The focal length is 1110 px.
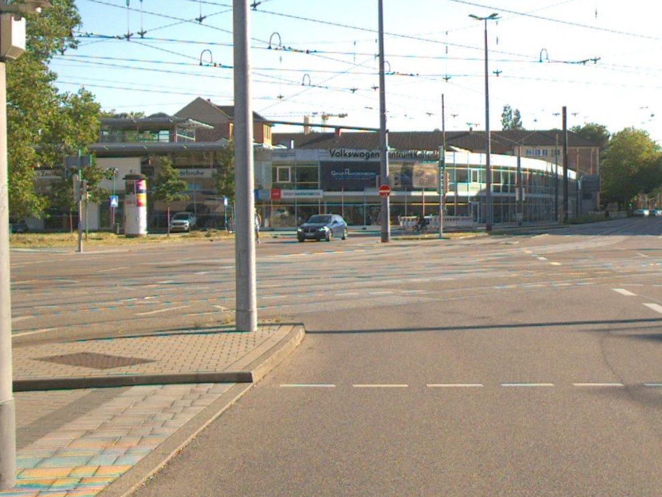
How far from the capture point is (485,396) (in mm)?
9643

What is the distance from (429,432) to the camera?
8.05 meters

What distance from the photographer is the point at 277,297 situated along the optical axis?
68.2 feet

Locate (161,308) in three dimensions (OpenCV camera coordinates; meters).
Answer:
(-2.77, 0.93, 18.73)

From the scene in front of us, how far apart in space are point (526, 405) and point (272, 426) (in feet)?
7.24

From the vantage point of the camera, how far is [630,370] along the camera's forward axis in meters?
11.5

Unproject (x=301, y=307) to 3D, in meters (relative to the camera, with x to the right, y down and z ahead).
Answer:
(-0.48, 0.91, 18.27)

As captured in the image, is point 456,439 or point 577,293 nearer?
point 456,439

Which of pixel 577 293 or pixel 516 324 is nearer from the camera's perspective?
pixel 516 324

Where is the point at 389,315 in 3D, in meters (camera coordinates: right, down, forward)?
(0.89, 0.97, 17.05)

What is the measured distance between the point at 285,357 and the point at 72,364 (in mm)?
2252

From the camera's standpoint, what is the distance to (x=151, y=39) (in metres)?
26.0

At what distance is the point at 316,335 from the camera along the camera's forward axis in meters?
14.2

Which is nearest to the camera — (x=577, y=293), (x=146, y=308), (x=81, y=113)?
(x=146, y=308)

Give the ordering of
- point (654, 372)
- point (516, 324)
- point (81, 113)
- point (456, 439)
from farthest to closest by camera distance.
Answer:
point (81, 113), point (516, 324), point (654, 372), point (456, 439)

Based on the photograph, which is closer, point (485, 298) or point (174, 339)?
point (174, 339)

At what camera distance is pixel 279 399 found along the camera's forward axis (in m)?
9.46

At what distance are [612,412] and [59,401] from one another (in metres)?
4.53

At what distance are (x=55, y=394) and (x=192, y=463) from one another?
3263mm

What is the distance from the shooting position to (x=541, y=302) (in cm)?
1913

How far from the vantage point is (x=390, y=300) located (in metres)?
19.4

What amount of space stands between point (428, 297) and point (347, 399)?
10494 millimetres

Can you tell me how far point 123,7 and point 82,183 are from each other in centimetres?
4210
